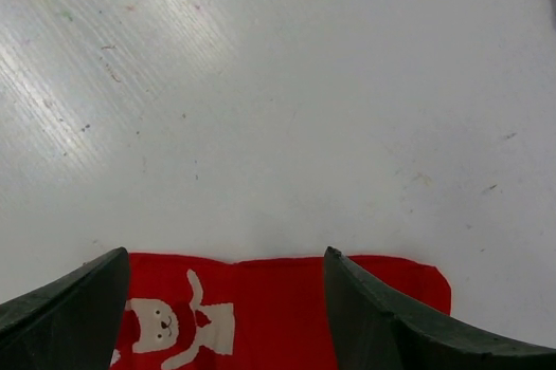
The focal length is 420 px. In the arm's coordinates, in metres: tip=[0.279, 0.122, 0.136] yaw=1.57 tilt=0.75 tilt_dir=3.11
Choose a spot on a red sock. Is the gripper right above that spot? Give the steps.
Red sock: at (205, 321)
Where the gripper would land: (228, 211)
Gap right in the picture: about -0.015 m
Gap up in the picture: about -0.069 m
Picture right, in the arm's axes = (cos(yaw), sin(yaw)) = (cos(1.57), sin(1.57)) = (0.001, 1.000)
Picture up, in the arm's axes = (-sin(yaw), cos(yaw)) = (-1.000, 0.001)
Move = gap right * picture right + gap up * picture up = -0.015 * (0.001, 1.000) + (-0.069) * (-1.000, 0.001) = (0.069, -0.015) m
Goal = tip + move = (0.279, 0.122) + (0.069, -0.015) = (0.348, 0.107) m
Distance to move = sqrt(0.069^2 + (-0.015)^2) = 0.071 m
Lined up (within 0.02 m)? 0.071 >= 0.02, so no
